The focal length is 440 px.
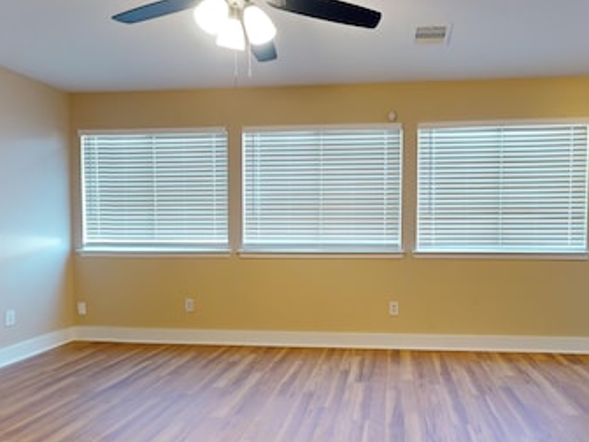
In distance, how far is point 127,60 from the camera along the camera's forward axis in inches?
148

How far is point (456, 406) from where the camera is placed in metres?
2.63

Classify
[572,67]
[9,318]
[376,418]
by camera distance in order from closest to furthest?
[376,418] → [572,67] → [9,318]

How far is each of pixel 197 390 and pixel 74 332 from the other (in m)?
2.18

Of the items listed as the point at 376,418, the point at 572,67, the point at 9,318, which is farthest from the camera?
the point at 9,318

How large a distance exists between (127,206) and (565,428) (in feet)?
13.8

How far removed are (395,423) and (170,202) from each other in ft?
10.1

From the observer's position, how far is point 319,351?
398 cm

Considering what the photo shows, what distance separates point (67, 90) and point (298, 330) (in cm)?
326

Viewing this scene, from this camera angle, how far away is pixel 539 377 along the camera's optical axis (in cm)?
301

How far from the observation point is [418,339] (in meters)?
3.92

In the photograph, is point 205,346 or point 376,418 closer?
point 376,418

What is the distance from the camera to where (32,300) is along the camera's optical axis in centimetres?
430

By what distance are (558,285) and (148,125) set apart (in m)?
4.20

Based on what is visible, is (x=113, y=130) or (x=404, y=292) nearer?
(x=404, y=292)

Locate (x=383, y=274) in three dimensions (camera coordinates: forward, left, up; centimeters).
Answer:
(403, -86, -51)

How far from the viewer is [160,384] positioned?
3.29 metres

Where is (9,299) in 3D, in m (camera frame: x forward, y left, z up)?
(4.08, 2.38, -0.68)

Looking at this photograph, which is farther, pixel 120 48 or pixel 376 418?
pixel 120 48

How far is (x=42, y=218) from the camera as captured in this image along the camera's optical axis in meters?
4.44

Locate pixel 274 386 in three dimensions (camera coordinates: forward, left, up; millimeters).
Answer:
(3141, 123, -1203)

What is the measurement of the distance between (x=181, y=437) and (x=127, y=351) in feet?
6.56

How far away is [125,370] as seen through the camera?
366 centimetres
